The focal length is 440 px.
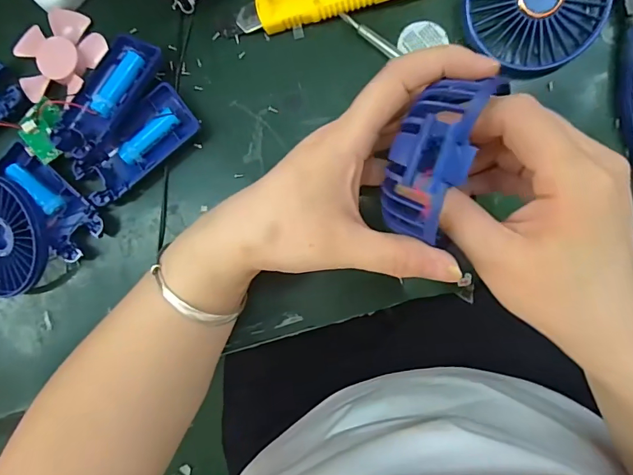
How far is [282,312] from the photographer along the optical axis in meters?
0.314

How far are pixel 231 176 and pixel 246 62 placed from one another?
8.4cm

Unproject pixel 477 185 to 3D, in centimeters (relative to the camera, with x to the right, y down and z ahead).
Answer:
(9.0, -2.9, 25.3)

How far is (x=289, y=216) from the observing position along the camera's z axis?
21.7cm

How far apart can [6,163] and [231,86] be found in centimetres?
17.6

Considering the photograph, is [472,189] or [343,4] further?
[343,4]

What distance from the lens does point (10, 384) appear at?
1.044ft

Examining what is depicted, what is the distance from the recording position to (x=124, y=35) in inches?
12.43

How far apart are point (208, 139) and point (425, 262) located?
18.7 cm

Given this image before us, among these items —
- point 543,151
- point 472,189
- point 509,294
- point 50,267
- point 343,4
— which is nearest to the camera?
point 543,151

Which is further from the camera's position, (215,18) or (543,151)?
(215,18)

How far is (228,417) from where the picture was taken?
19.17 inches

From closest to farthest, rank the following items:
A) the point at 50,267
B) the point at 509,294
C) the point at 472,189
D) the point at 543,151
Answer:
1. the point at 543,151
2. the point at 509,294
3. the point at 472,189
4. the point at 50,267

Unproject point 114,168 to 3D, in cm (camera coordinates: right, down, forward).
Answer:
(-15.1, -5.2, 32.0)

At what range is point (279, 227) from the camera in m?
0.219

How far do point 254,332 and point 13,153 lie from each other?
0.740 feet

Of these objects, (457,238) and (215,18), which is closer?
(457,238)

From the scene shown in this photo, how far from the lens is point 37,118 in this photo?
0.304 m

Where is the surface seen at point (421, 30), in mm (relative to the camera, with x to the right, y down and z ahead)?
(71, -143, 308)

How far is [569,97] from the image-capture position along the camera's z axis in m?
0.305

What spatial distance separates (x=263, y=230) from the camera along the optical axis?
0.223 m

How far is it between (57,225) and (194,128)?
126 millimetres

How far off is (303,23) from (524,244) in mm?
208
